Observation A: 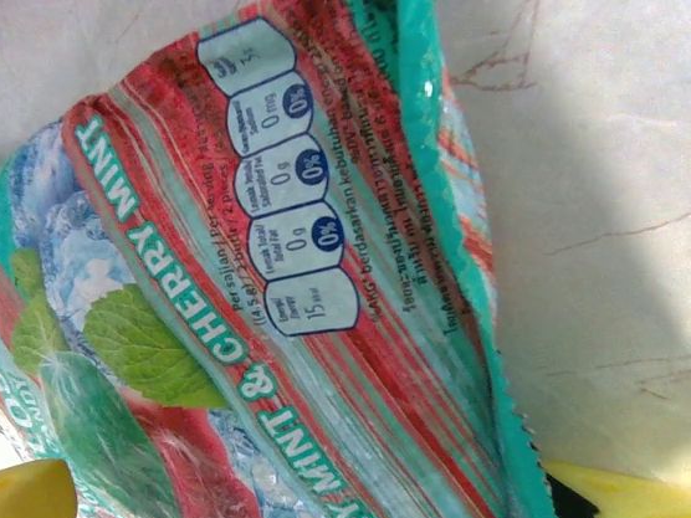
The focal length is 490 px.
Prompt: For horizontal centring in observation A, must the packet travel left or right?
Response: Right.

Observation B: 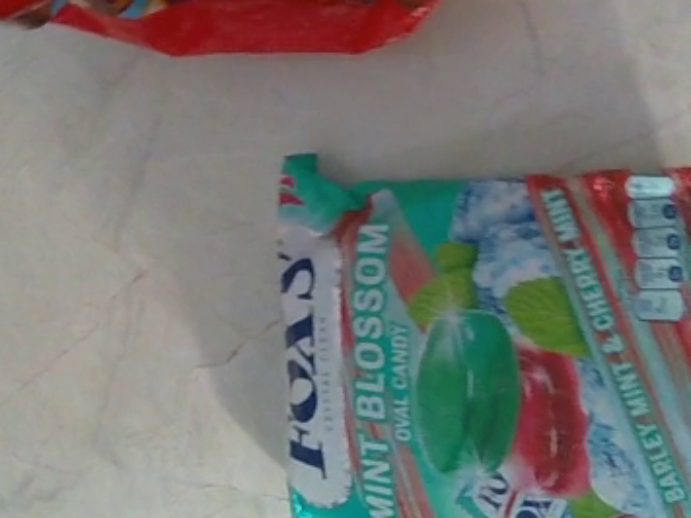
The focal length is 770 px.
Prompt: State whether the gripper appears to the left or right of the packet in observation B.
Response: Left.

